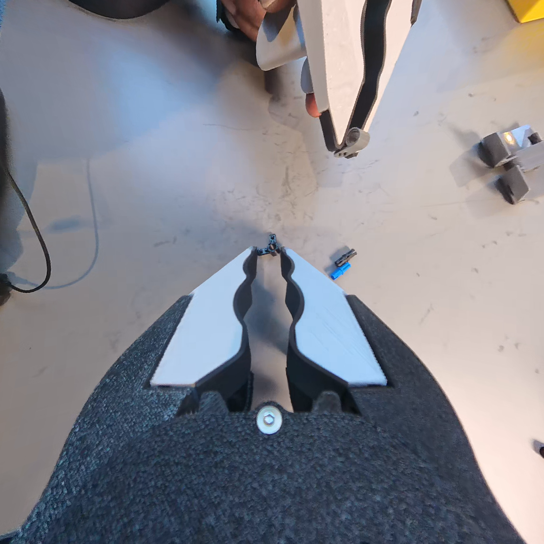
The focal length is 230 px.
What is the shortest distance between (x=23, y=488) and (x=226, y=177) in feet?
0.72

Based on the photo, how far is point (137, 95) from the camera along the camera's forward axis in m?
0.17

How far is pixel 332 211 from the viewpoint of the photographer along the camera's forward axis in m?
0.16

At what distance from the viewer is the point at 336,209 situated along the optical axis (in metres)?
0.17

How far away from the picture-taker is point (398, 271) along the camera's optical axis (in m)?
0.16

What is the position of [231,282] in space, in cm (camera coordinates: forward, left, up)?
(10.1, 1.8, -0.5)

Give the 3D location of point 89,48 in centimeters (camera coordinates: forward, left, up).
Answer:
(17.2, 13.7, 16.8)

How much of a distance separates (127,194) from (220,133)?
7.9 cm

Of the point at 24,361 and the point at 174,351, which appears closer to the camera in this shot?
the point at 174,351

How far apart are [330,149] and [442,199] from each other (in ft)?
0.40

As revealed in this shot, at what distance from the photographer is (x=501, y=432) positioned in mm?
147

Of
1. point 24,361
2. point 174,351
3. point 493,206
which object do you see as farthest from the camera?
point 493,206

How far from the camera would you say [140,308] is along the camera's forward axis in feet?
0.48

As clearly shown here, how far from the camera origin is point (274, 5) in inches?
3.87

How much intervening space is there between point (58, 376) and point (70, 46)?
23.6 centimetres

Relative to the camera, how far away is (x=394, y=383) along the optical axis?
0.06m

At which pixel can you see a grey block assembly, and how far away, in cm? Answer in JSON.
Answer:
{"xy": [510, 165], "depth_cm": 16.9}

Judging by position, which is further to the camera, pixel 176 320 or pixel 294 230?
pixel 294 230
